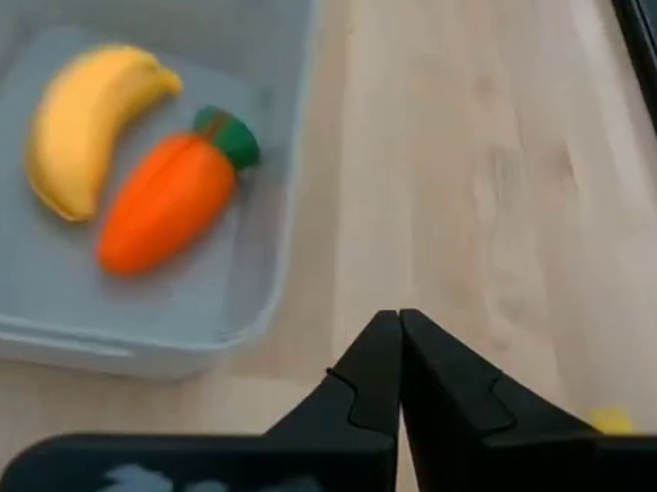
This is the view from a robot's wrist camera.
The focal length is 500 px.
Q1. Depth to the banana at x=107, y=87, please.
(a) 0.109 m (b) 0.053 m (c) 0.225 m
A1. c

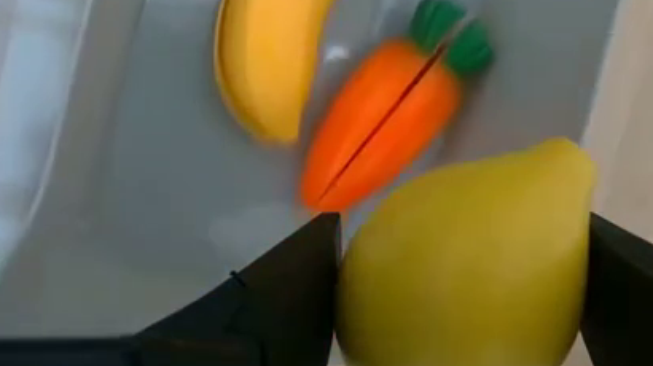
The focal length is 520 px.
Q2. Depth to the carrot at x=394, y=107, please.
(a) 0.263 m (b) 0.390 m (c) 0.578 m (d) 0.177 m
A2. d

